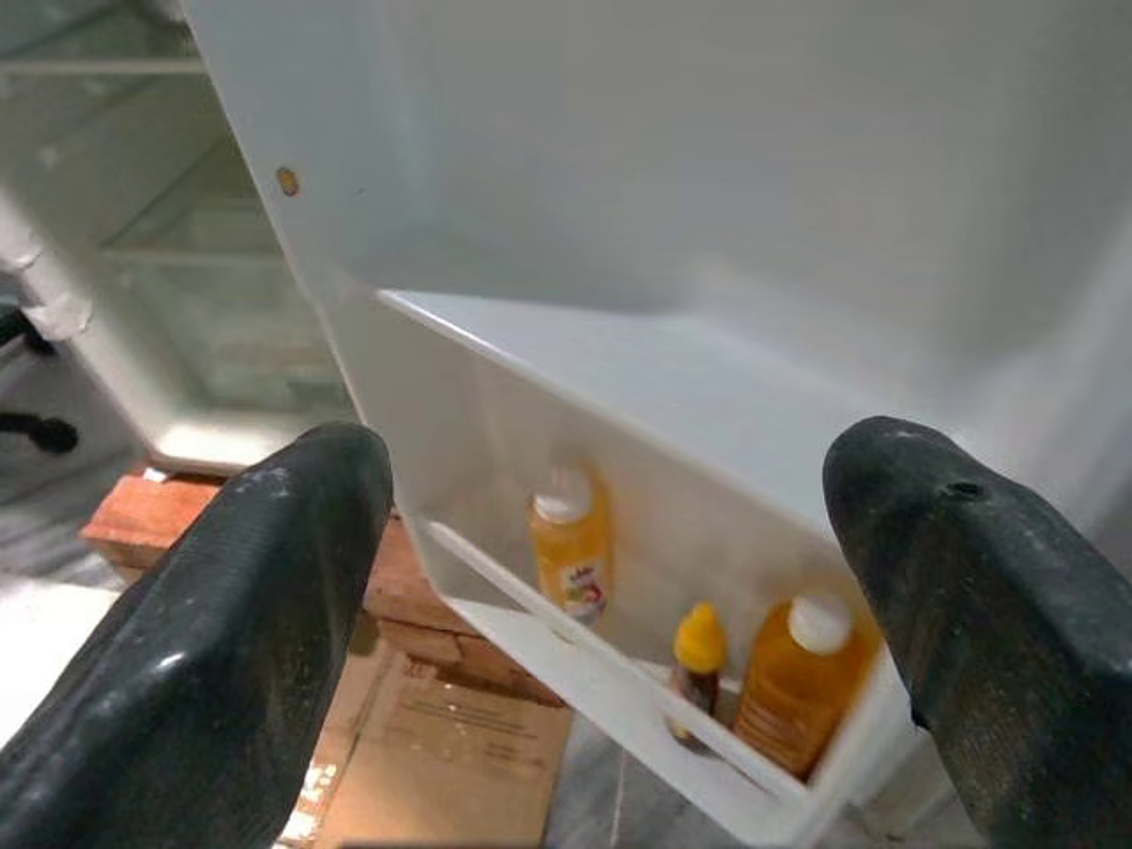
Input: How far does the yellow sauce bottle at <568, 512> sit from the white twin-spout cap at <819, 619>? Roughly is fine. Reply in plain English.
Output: My estimate is 0.18 meters.
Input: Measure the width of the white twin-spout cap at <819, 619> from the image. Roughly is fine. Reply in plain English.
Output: Around 0.03 meters across.
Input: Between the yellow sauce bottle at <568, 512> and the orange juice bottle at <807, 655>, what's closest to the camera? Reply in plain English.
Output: The orange juice bottle is nearer the lens.
